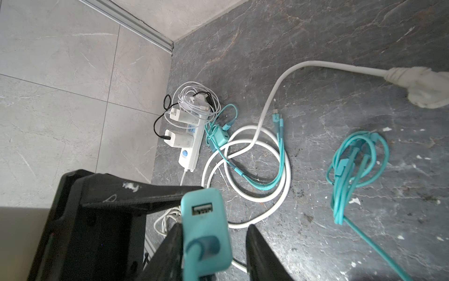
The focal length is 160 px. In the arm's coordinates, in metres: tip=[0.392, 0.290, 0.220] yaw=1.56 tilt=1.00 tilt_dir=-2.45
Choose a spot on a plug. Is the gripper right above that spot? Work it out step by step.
Plug: pixel (206, 245)
Going straight down, the gripper lands at: (213, 229)
Error right in the picture: about 0.004 m
Error up in the picture: about -0.005 m
Picture right, in the arm's axes = (cos(yaw), sin(yaw)) = (cos(1.56), sin(1.56)) = (0.011, 1.000)
Picture up, in the arm's axes = (-sin(yaw), cos(yaw)) = (-1.000, 0.011)
Move = error right * picture right + error up * picture up = 0.004 * (0.011, 1.000) + (-0.005) * (-1.000, 0.011) = (0.005, 0.004) m
New position = tip + move = (0.392, 0.290) + (0.005, 0.004) = (0.397, 0.294) m
Distance to move = sqrt(0.005^2 + 0.004^2) = 0.006 m
Lined up (within 0.02 m)? 0.006 < 0.02, so yes
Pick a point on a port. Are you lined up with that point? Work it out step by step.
Port: pixel (201, 209)
Going straight down, the gripper lands at: (213, 229)
Error right in the picture: about -0.001 m
Error up in the picture: about 0.011 m
Picture right, in the arm's axes = (cos(yaw), sin(yaw)) = (cos(1.56), sin(1.56)) = (0.011, 1.000)
Picture up, in the arm's axes = (-sin(yaw), cos(yaw)) = (-1.000, 0.011)
Move = error right * picture right + error up * picture up = -0.001 * (0.011, 1.000) + 0.011 * (-1.000, 0.011) = (-0.011, -0.001) m
New position = tip + move = (0.392, 0.290) + (-0.011, -0.001) = (0.381, 0.289) m
Distance to move = sqrt((-0.011)^2 + (-0.001)^2) = 0.011 m
Lined up (within 0.02 m)? 0.011 < 0.02, so yes
